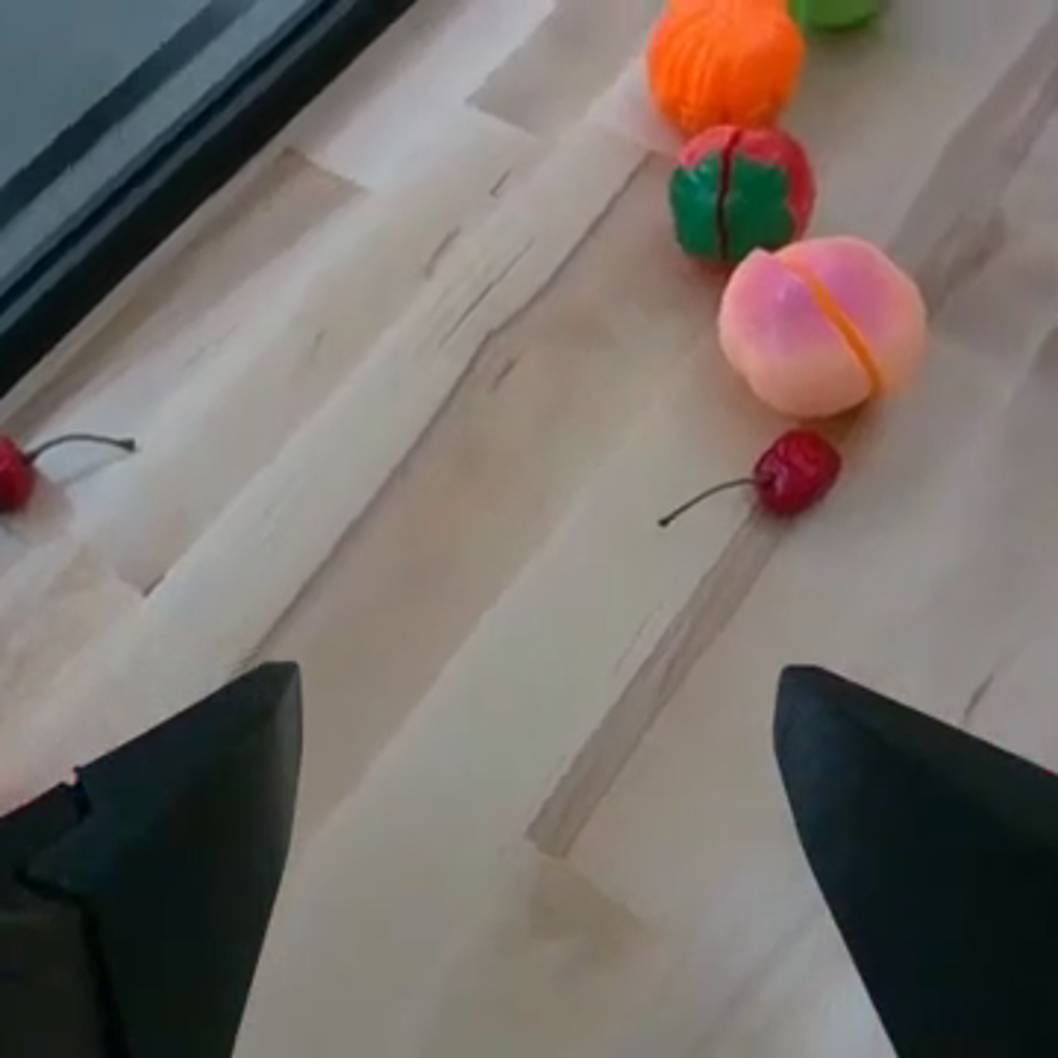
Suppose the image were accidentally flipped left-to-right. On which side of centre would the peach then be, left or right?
left
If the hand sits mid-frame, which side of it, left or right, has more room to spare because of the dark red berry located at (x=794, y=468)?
left
